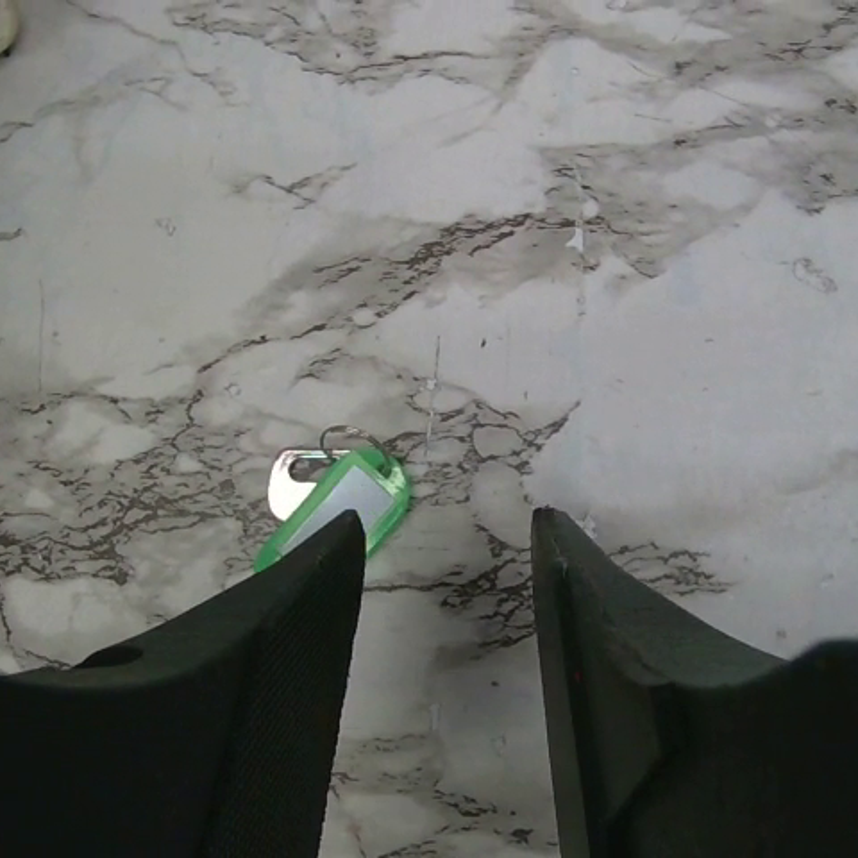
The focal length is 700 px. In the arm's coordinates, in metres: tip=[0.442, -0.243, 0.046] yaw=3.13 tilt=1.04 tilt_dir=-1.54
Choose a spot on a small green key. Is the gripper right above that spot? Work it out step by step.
Small green key: pixel (365, 481)
Spot straight below the gripper: (459, 530)
Gap right in the picture ≈ -0.023 m
Gap up in the picture ≈ 0.012 m
Picture right, in the arm's axes = (cos(yaw), sin(yaw)) = (cos(3.13), sin(3.13)) = (-1.000, 0.012)
Picture up, in the arm's axes = (-sin(yaw), cos(yaw)) = (-0.012, -1.000)
Move = gap right * picture right + gap up * picture up = -0.023 * (-1.000, 0.012) + 0.012 * (-0.012, -1.000) = (0.023, -0.012) m
New position = tip + move = (0.442, -0.243) + (0.023, -0.012) = (0.465, -0.255) m
Distance to move = sqrt(0.023^2 + (-0.012)^2) = 0.026 m
Lined up (within 0.02 m)? 0.026 >= 0.02, so no
